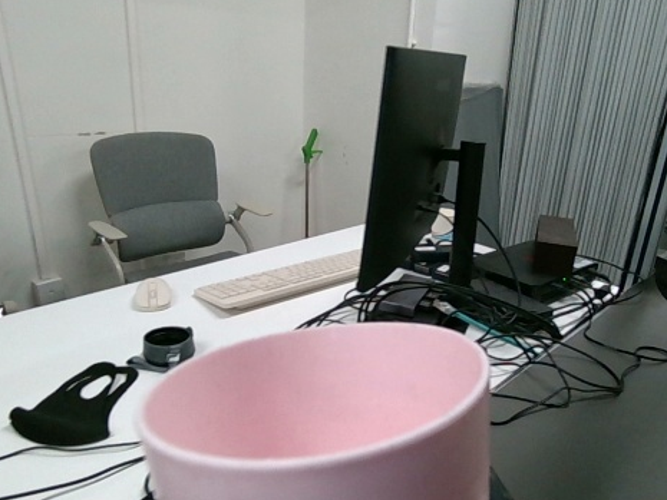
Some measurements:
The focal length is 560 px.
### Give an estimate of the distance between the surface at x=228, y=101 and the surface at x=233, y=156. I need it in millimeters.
233 mm

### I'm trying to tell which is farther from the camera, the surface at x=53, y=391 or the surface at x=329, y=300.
the surface at x=329, y=300

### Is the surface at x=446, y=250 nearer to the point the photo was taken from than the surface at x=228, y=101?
yes

